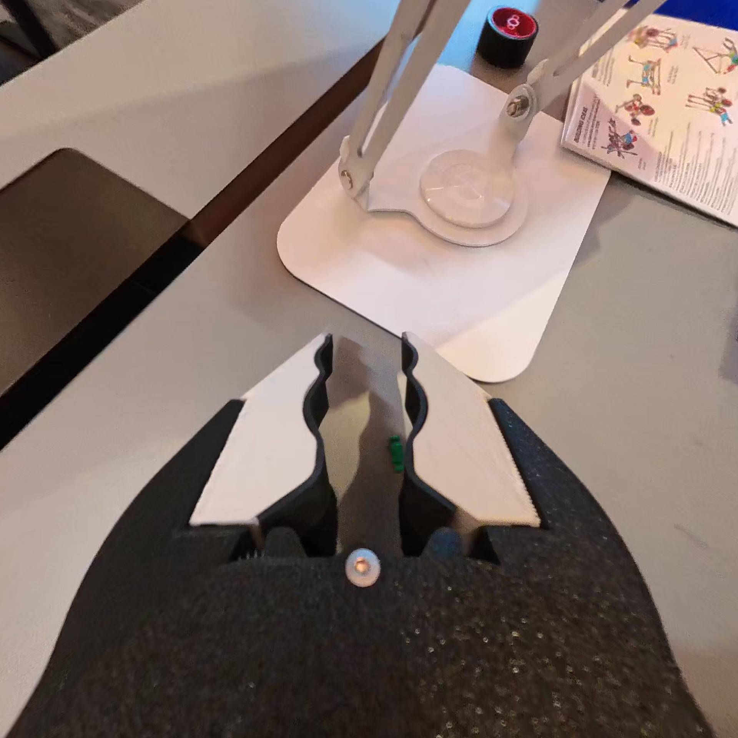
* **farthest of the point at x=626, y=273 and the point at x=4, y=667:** point at x=626, y=273
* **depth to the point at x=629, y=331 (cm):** 19.6
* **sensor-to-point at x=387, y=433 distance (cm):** 16.3
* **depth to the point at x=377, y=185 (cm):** 20.1
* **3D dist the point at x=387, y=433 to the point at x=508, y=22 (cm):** 33.6
